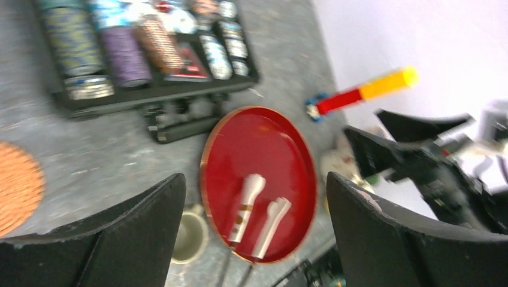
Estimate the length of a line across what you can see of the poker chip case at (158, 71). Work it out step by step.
Real size ≈ 33.0 cm
Edges: (41, 71), (257, 71)
Apparent size = 257 - 41 = 216 px
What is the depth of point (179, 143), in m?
0.421
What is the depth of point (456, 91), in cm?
64.2
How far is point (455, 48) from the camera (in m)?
0.628
